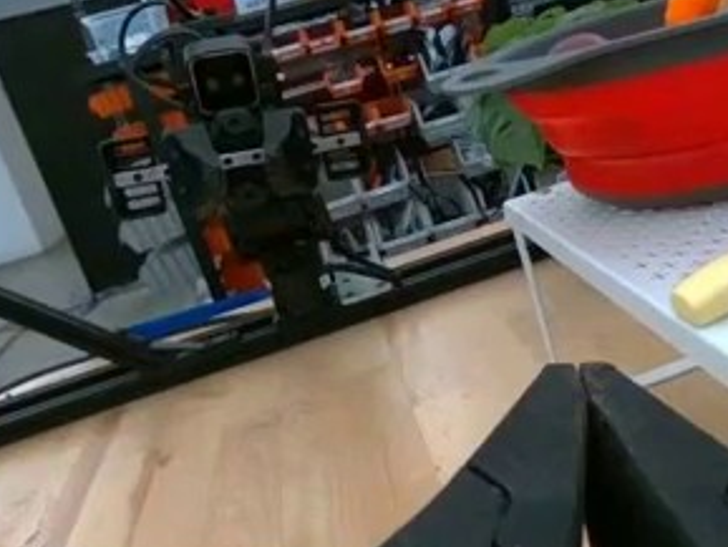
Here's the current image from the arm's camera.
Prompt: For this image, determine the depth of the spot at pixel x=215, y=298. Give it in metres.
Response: 2.944 metres

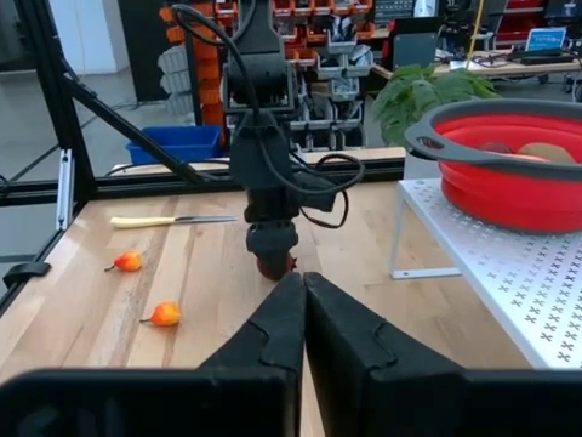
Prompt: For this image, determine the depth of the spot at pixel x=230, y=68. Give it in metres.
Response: 0.415 metres

